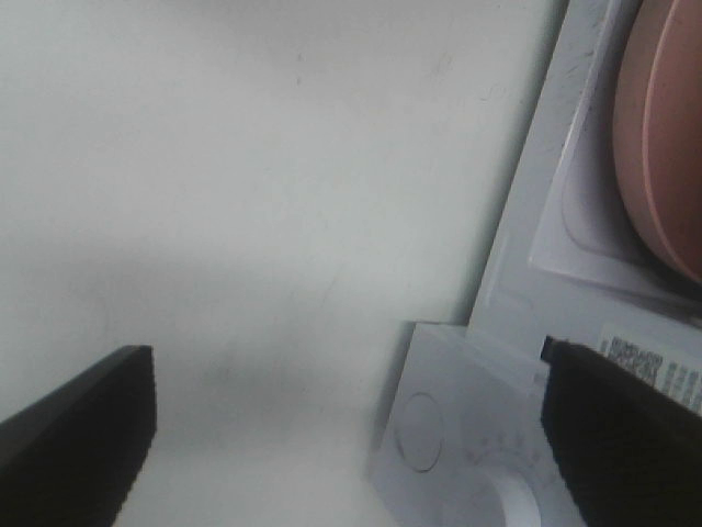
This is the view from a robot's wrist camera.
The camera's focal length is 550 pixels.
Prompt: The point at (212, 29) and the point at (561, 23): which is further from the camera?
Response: the point at (561, 23)

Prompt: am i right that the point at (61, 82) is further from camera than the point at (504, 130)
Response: nope

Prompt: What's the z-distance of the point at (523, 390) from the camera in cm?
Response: about 22.6 centimetres

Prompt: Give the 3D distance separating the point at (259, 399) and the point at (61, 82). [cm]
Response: about 17.1 centimetres

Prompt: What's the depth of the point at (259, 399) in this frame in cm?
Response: about 28.3 centimetres

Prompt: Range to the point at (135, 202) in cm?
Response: about 23.9 centimetres

